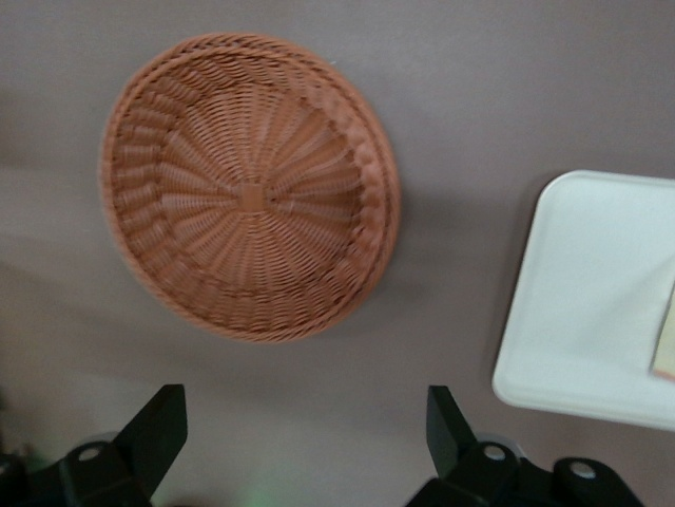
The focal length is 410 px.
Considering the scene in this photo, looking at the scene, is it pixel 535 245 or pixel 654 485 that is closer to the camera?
pixel 535 245

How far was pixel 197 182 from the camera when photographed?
1.415 feet

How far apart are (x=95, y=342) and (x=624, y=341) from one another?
634 millimetres

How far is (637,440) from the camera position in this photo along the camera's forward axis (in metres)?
0.474

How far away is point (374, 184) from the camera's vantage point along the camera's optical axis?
0.378 meters

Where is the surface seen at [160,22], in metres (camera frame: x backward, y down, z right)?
(-0.396, -0.230, -0.175)

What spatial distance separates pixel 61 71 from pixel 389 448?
0.573m

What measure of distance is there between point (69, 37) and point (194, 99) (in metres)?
0.149

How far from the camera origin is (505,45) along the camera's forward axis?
1.193ft

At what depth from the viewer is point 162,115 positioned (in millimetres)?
398

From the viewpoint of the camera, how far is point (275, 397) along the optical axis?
1.716 ft

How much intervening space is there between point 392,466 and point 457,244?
1.017 feet

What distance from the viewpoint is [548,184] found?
39.2 centimetres

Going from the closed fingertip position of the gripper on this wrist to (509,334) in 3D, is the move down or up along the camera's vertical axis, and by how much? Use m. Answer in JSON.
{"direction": "down", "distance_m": 0.030}

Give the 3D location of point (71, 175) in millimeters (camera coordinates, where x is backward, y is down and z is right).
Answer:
(-461, -94, -306)

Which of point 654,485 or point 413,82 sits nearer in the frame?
point 413,82

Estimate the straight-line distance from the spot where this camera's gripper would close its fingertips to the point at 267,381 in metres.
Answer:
0.376

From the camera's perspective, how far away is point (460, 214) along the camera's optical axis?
16.40 inches

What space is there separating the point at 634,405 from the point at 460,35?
437 millimetres

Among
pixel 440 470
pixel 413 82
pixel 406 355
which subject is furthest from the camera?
pixel 406 355

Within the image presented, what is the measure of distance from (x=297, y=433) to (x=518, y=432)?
275 mm

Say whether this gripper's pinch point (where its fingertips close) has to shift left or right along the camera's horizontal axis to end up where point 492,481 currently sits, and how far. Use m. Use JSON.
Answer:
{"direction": "right", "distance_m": 0.047}

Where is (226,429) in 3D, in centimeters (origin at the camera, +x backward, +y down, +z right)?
(-55.1, 23.0, -15.4)

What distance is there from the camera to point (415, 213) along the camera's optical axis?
16.61 inches

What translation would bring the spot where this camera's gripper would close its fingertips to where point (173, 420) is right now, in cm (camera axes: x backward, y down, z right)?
(2.6, 0.2, -4.4)

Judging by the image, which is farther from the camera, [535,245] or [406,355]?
[406,355]

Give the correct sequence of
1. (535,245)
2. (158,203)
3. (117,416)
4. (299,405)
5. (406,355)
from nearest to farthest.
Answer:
1. (535,245)
2. (158,203)
3. (406,355)
4. (299,405)
5. (117,416)
